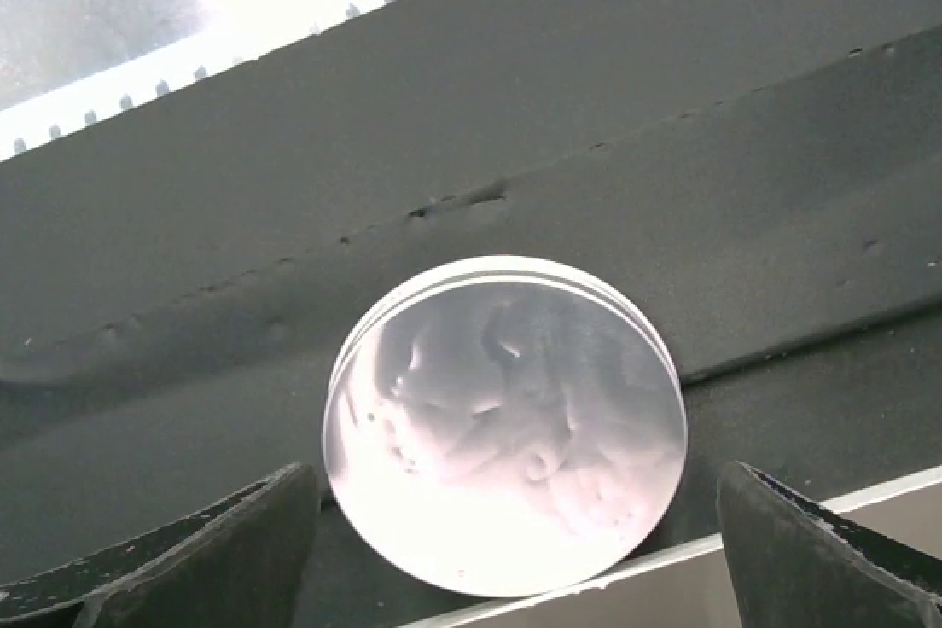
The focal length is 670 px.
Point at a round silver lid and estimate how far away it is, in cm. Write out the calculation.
Position in the image: (507, 434)
Endpoints: (325, 426), (685, 426)
Span in the image = 685 - 325 = 360 px
Real span ≈ 8.3 cm
Distance from the camera = focal length × real span / span in the image = 670 × 8.3 / 360 = 15.4 cm
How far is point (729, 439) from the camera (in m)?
0.167
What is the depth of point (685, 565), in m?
0.161
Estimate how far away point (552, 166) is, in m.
0.166
